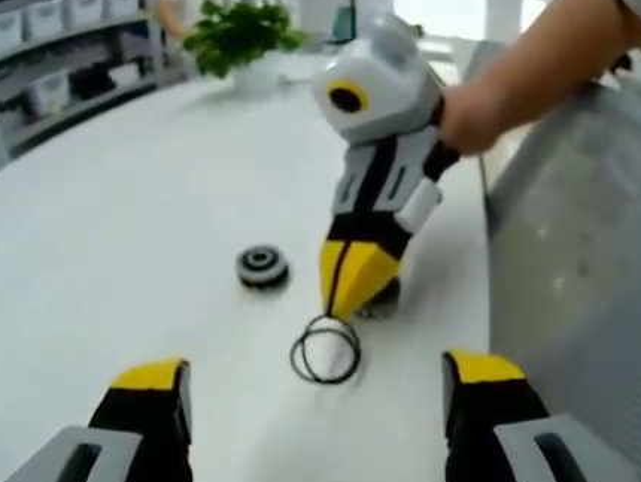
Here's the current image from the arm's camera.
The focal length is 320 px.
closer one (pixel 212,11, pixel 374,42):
pixel 374,42
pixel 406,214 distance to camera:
177 millimeters
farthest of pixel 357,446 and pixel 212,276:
pixel 212,276
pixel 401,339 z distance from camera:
212 millimeters
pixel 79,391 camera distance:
162 millimeters
